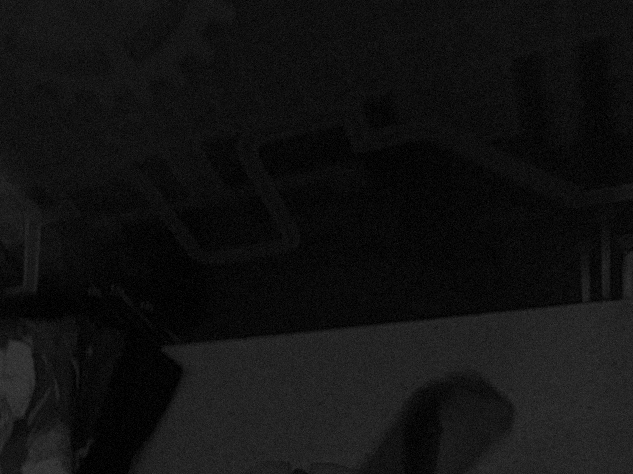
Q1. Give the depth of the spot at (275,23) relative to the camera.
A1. 42.2 cm

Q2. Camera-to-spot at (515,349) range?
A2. 58.5 cm

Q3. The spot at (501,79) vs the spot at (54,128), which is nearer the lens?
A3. the spot at (501,79)

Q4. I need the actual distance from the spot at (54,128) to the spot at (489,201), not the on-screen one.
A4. 39.8 cm

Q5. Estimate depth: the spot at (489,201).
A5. 51.4 cm

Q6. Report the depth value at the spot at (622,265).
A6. 54.8 cm

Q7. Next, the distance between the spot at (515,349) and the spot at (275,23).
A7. 39.3 cm

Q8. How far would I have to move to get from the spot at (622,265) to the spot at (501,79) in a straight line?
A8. 24.2 cm

